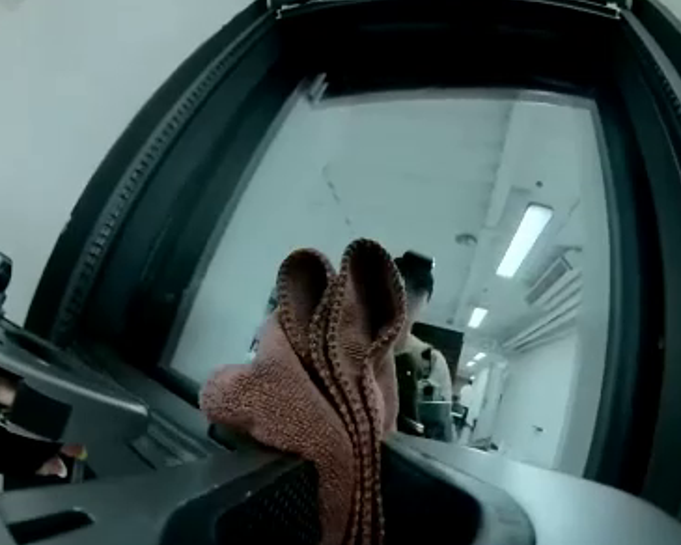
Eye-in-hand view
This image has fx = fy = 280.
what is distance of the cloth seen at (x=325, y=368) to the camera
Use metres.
0.09 m
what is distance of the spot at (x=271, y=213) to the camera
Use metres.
0.69 m
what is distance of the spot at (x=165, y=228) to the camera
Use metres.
0.41 m
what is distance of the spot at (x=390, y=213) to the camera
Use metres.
2.94 m
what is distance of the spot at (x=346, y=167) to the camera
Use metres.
2.52 m
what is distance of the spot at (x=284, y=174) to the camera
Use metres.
0.71 m
